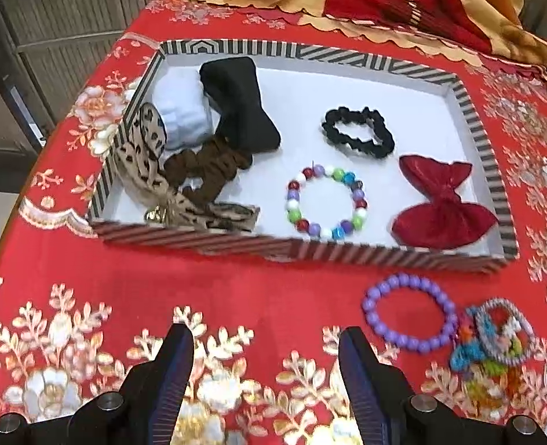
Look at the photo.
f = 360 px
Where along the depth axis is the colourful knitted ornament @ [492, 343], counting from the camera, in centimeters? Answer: Around 22.1cm
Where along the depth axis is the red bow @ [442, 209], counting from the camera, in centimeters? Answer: Around 26.8cm
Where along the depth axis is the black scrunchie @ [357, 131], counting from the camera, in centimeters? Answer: Around 32.9cm
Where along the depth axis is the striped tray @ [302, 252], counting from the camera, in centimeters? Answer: Around 24.6cm
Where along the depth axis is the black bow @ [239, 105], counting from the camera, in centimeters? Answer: Around 28.3cm
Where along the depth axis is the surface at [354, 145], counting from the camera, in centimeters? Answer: Around 29.9cm
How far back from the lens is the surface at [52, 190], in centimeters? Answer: Around 27.4cm
